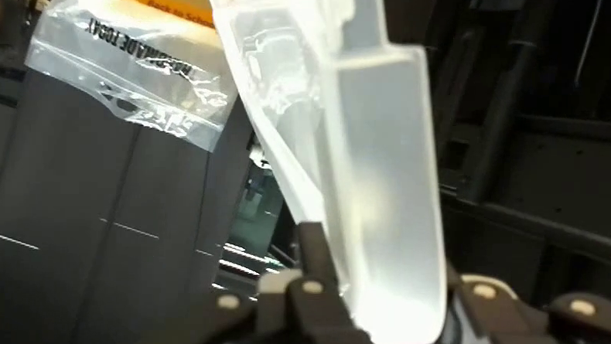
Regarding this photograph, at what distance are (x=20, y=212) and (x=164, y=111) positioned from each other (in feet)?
14.95

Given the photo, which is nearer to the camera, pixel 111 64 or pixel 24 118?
pixel 111 64

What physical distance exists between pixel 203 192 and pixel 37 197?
1.49 metres

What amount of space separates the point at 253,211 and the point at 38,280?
207.3 centimetres

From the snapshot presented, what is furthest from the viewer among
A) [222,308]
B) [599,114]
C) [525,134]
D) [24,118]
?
[24,118]

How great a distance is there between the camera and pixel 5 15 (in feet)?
4.33

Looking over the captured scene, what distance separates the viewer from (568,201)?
0.93 m

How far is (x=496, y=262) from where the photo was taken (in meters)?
1.04

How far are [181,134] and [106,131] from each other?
4.20m

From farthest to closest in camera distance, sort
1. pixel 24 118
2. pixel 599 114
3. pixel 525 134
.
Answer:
1. pixel 24 118
2. pixel 525 134
3. pixel 599 114

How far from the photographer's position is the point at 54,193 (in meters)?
4.95

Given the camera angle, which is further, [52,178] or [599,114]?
[52,178]

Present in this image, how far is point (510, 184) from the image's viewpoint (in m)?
1.03

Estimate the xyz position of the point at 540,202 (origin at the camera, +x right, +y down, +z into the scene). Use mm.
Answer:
(389, 53, 975)

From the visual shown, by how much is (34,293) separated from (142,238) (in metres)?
1.12

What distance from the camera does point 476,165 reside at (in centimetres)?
103.2

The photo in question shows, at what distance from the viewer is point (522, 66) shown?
1005mm

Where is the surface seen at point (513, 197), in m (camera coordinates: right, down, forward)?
(0.363, 0.046, 1.021)

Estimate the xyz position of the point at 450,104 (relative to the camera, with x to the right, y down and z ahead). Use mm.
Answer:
(283, -131, 1146)

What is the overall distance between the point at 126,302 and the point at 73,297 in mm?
489

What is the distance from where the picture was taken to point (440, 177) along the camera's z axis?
1.12m

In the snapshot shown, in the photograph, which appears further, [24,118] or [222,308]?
[24,118]

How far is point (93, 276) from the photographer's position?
507.5 centimetres
